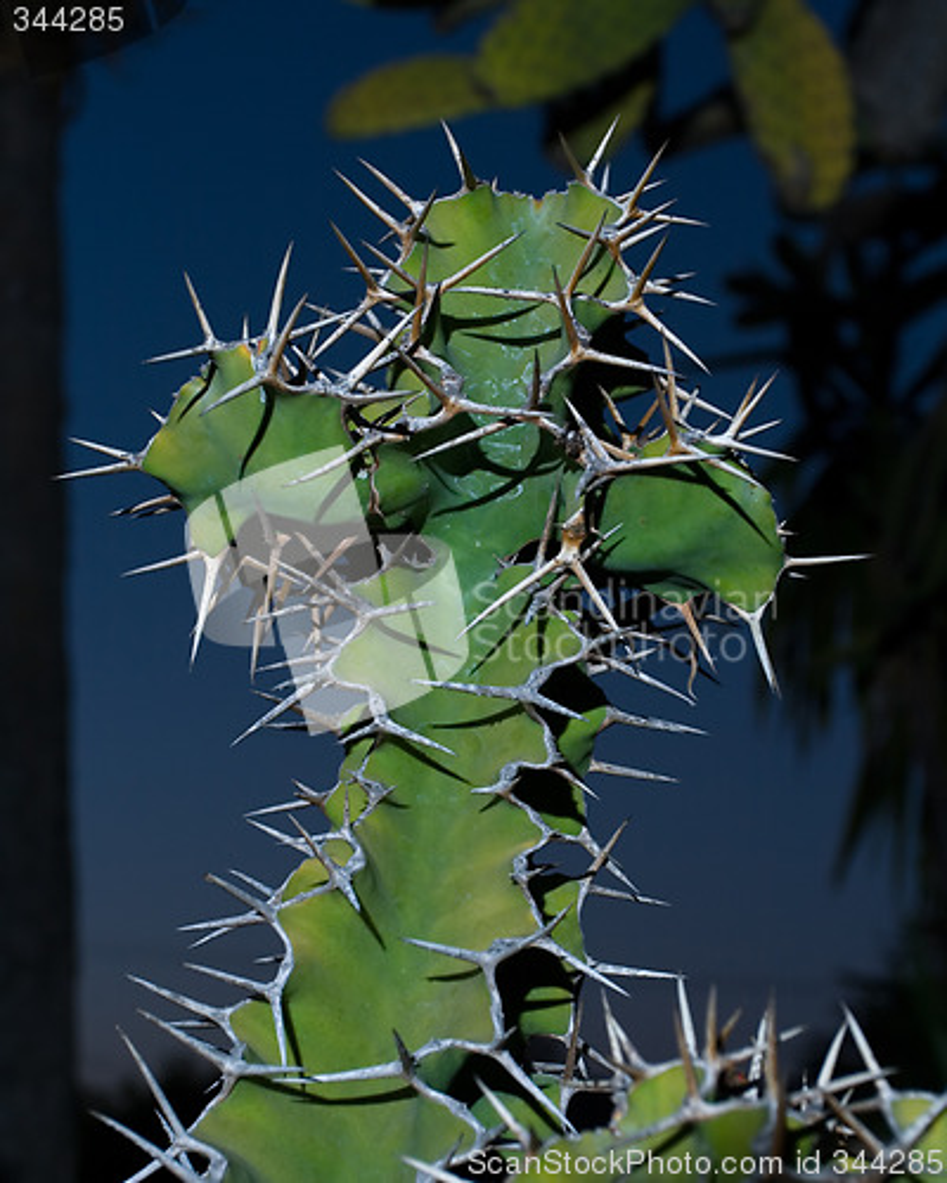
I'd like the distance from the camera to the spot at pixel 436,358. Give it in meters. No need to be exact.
0.73m.
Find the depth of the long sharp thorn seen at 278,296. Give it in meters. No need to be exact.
0.71m.
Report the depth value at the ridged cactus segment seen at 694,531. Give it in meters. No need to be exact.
0.75m.
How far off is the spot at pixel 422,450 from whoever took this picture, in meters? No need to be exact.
0.74m.
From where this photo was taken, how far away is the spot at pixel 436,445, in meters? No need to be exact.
0.74m.
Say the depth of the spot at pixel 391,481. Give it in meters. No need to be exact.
0.73m.
